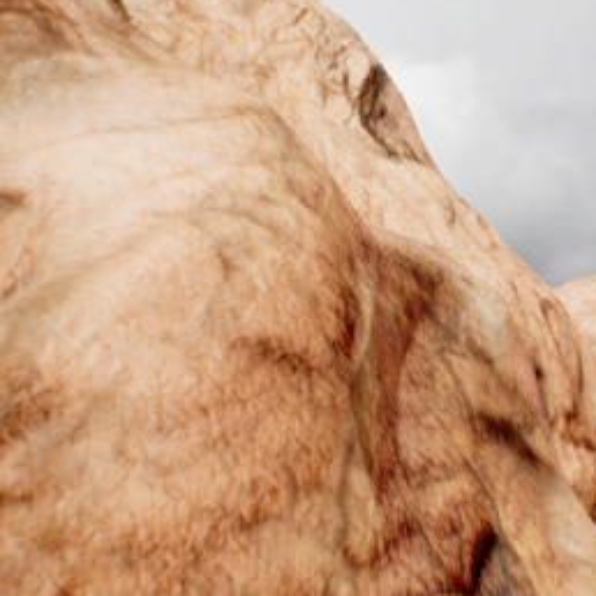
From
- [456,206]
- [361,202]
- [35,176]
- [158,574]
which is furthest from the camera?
[456,206]

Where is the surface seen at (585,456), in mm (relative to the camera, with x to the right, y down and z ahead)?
(4735, 2590, 11624)

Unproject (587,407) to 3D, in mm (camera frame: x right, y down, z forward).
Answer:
(5251, 1981, 12736)

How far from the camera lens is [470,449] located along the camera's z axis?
819 cm

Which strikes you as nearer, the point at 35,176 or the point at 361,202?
the point at 35,176

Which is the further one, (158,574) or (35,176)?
(35,176)

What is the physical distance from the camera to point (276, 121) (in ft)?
25.4

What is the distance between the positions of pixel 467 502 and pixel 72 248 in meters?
4.39

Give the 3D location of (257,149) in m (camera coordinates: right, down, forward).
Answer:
(-0.33, -1.43, 7.13)

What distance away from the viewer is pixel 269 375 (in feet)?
20.1

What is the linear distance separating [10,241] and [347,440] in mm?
3159

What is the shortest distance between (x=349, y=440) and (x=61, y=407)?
7.10 feet

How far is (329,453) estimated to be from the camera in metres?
6.12

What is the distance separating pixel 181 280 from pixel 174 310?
0.26 metres

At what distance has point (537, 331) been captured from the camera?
12783mm

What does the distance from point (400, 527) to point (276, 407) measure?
4.97ft

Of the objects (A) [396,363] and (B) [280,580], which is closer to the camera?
(B) [280,580]

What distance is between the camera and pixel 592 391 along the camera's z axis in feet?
42.8

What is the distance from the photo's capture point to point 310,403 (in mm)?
6152

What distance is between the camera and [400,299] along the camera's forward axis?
28.2 feet

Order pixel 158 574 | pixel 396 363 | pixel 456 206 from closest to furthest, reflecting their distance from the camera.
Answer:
pixel 158 574
pixel 396 363
pixel 456 206

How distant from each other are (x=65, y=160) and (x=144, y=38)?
238cm

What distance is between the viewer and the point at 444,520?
690cm
